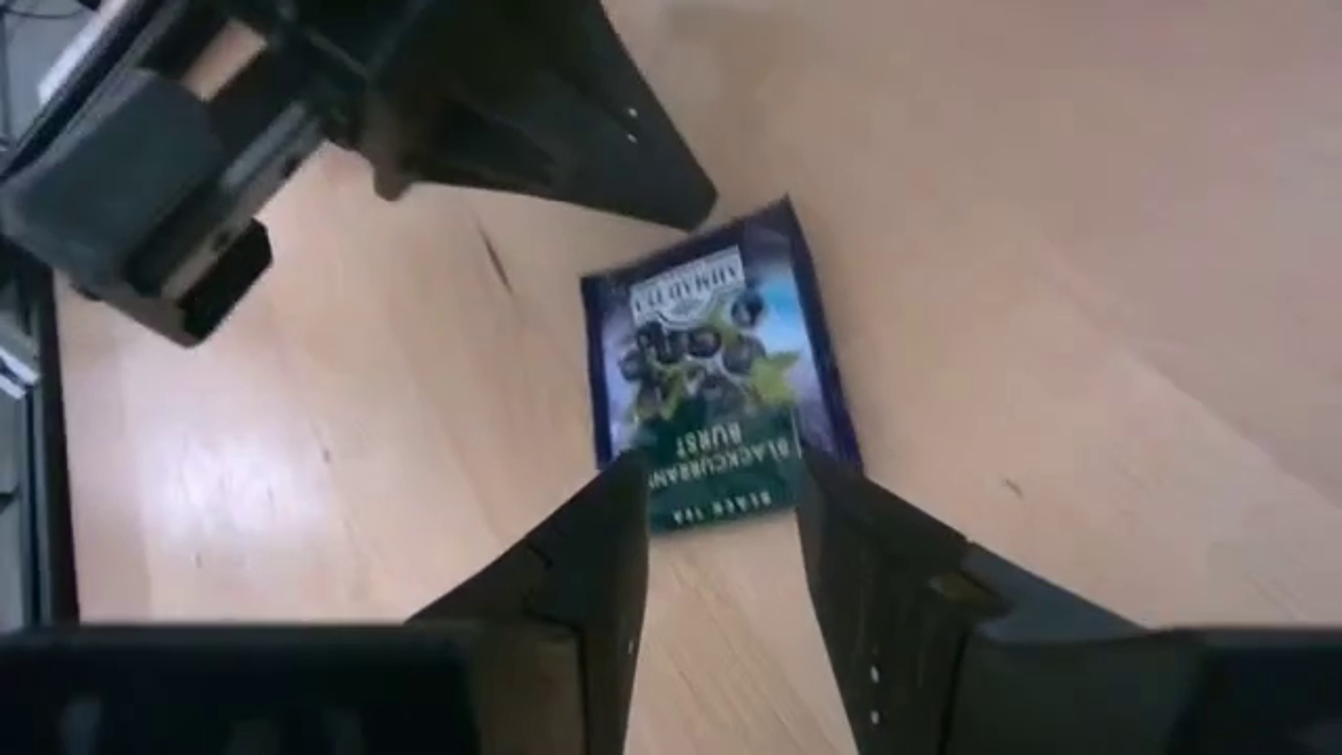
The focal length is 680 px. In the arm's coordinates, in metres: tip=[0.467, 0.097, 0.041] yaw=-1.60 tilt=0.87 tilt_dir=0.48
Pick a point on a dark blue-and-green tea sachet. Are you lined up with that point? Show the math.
Dark blue-and-green tea sachet: pixel (713, 357)
Where the gripper would land if lowered vertically: (819, 527)
Error right in the picture ≈ -0.020 m
Error up in the picture ≈ 0.040 m
Picture right, in the arm's axes = (cos(yaw), sin(yaw)) = (cos(-1.60), sin(-1.60)) = (-0.029, -1.000)
Picture up, in the arm's axes = (-sin(yaw), cos(yaw)) = (1.000, -0.029)
Move = error right × picture right + error up × picture up = -0.020 × (-0.029, -1.000) + 0.040 × (1.000, -0.029) = (0.041, 0.019) m
Target = tip + move = (0.467, 0.097) + (0.041, 0.019) = (0.508, 0.116) m
Distance to move = √(0.041² + 0.019²) = 0.045 m
Lined up (within 0.02 m)? 0.045 ≥ 0.02, so no
